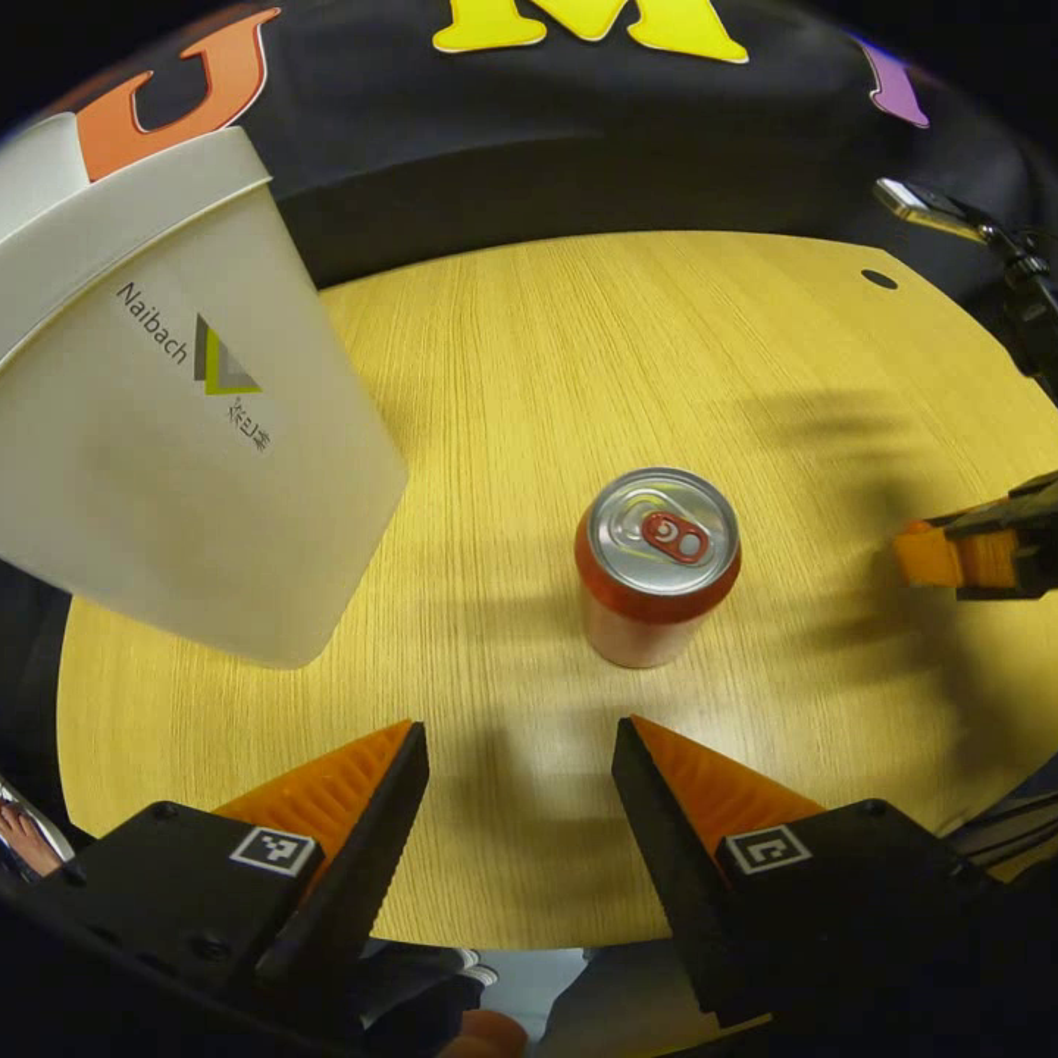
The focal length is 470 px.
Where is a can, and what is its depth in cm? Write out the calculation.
Location: (654, 541)
Edge pixels: (580, 576), (739, 555)
Size in pixels = √((739 − 580)² + (576 − 555)²) = 160 px
True size ≈ 5.3 cm
Depth = focal length × true size / size in pixels = 470 × 5.3 / 160 = 15.6 cm
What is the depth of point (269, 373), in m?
0.169
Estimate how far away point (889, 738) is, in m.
0.184
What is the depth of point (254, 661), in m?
0.230
